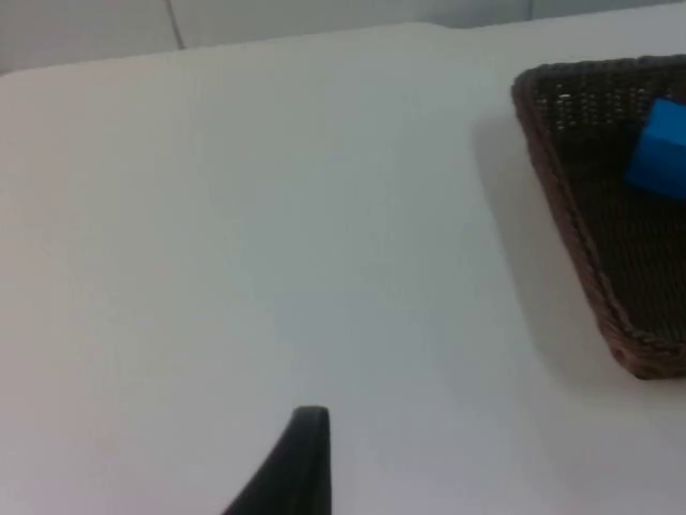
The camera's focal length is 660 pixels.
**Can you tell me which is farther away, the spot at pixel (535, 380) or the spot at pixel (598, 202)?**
Comparing the spot at pixel (535, 380) with the spot at pixel (598, 202), the object at greater depth is the spot at pixel (598, 202).

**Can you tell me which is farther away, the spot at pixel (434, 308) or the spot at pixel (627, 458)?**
Comparing the spot at pixel (434, 308) with the spot at pixel (627, 458), the object at greater depth is the spot at pixel (434, 308).

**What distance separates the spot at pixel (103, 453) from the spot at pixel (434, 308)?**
A string stretched from the spot at pixel (103, 453) to the spot at pixel (434, 308) would measure 24.6 centimeters.

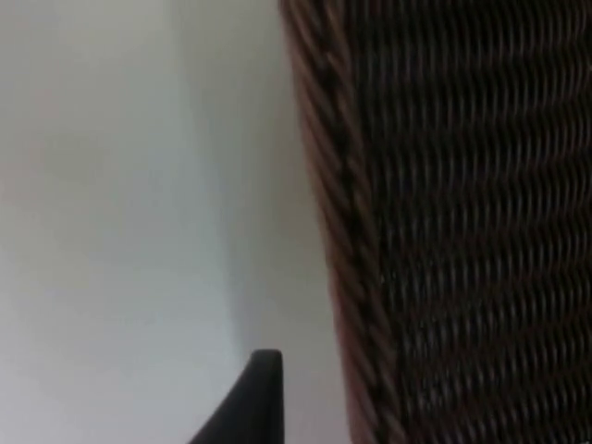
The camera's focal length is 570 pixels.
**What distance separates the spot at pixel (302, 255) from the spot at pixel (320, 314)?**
A string stretched from the spot at pixel (302, 255) to the spot at pixel (320, 314) would measure 2.6 centimeters.

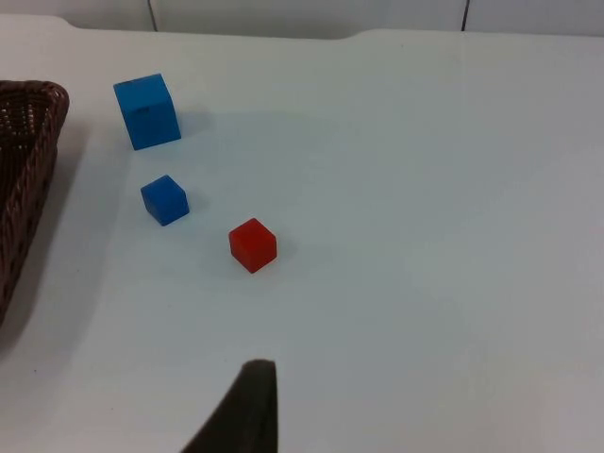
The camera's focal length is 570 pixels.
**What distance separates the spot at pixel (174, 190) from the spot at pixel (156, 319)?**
A string stretched from the spot at pixel (174, 190) to the spot at pixel (156, 319) would measure 12.2 centimeters.

